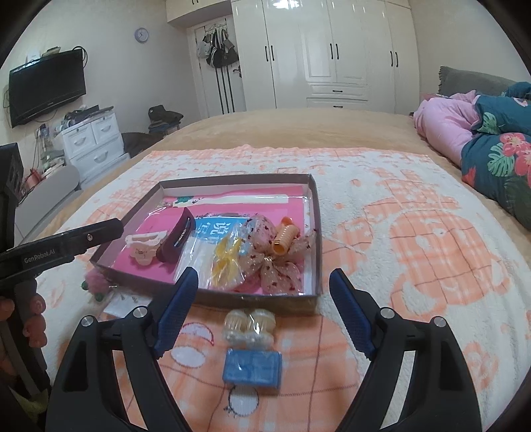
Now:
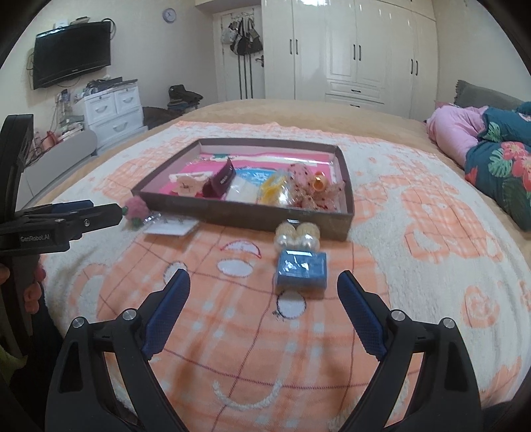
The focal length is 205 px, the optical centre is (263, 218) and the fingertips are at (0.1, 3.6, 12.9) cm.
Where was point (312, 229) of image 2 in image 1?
[264, 319]
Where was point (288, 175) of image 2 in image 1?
[245, 233]
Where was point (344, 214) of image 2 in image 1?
[307, 295]
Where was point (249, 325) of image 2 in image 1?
[201, 419]
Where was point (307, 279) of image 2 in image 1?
[255, 384]
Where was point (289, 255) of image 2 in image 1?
[235, 355]
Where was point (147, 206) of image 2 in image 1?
[106, 278]
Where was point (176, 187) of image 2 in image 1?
[132, 252]
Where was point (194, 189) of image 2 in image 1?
[149, 254]
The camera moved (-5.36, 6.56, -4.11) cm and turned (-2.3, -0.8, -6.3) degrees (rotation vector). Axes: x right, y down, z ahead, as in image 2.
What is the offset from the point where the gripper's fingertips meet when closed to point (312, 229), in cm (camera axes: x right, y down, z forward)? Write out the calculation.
In image 1: (264, 319)
Lens distortion: too large to triangulate
Estimated depth ≈ 19.5 cm
Right of the camera = (x − centre x) × depth ÷ focal length = (312 − 263) × 19.5 ÷ 205 = 4.7 cm
Down from the camera = (y − centre y) × depth ÷ focal length = (229 − 218) × 19.5 ÷ 205 = 1.0 cm
From the fingertips = (right, down, depth) − fingertips = (4.7, 1.0, 19.5) − (0.1, 3.6, 12.9) = (4.6, -2.6, 6.6) cm
Between the fingers? no
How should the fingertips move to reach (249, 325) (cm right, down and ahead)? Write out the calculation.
In image 1: (201, 419)
Lens distortion: too large to triangulate
Estimated depth ≈ 14.3 cm
Right of the camera ≈ -1.1 cm
Down from the camera ≈ 8.3 cm
From the fingertips = (right, down, depth) − fingertips = (-1.1, 8.3, 14.3) − (0.1, 3.6, 12.9) = (-1.2, 4.7, 1.4) cm
Between the fingers? no
